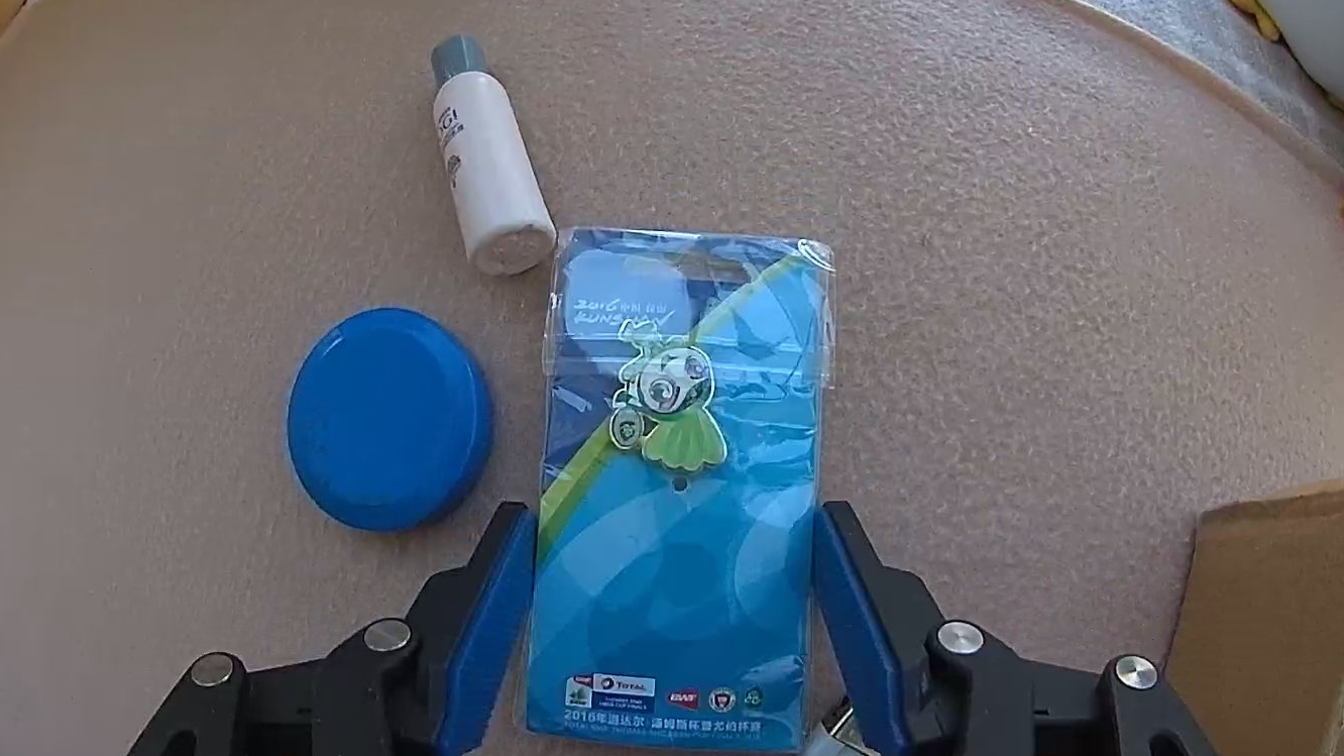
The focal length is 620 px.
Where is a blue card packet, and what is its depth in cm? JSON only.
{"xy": [687, 349], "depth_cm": 12.4}
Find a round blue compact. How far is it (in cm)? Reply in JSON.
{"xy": [390, 418], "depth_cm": 12.3}
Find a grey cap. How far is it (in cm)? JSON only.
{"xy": [457, 52], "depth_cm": 14.7}
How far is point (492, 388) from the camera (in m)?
0.137
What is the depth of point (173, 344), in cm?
14.7
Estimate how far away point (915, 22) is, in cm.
16.0
